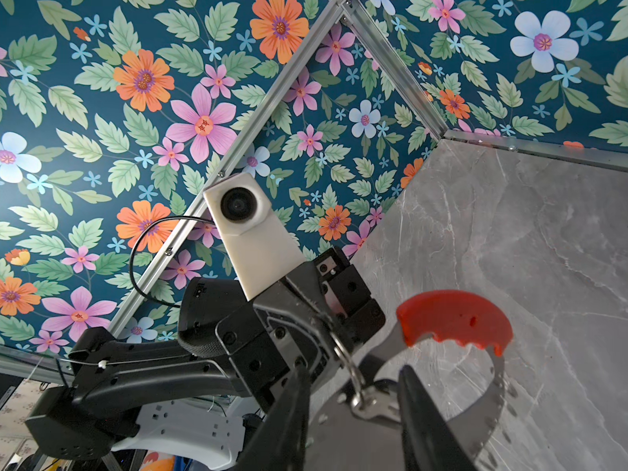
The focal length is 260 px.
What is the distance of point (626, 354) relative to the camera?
0.796 ft

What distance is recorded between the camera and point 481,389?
0.343 meters

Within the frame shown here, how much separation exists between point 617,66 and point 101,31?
79.0cm

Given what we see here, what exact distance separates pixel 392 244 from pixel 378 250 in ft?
0.143

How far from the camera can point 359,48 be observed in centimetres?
60.4

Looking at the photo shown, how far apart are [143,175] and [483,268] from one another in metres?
0.700

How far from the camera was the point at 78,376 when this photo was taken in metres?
0.361

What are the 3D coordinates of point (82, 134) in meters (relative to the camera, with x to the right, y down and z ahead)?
(-0.439, -0.184, 0.576)

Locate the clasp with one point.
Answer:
[367,401]

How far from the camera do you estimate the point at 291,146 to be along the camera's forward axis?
661mm

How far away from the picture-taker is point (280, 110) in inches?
24.60

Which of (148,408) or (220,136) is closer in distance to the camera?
(148,408)

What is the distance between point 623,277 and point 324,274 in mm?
366

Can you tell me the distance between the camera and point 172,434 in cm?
45.0

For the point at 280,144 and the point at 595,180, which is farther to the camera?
the point at 280,144

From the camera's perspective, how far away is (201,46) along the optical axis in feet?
1.804

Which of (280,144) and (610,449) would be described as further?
(280,144)

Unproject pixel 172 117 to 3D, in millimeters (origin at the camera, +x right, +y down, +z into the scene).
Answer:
(-286, -230, 590)
